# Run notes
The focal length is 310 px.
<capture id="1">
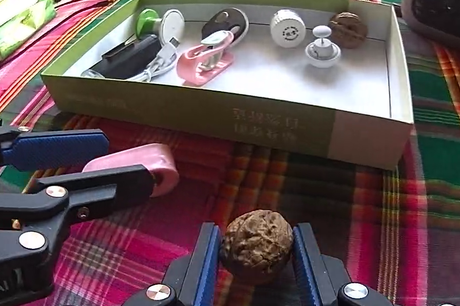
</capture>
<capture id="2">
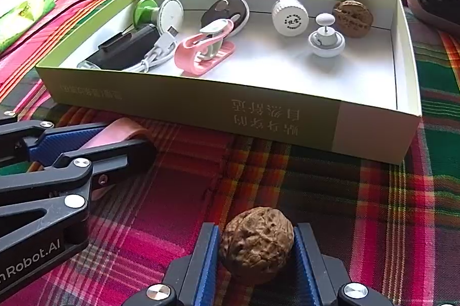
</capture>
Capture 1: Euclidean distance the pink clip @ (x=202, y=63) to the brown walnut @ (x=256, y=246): 14.1 centimetres.
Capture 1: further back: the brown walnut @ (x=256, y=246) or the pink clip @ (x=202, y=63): The pink clip.
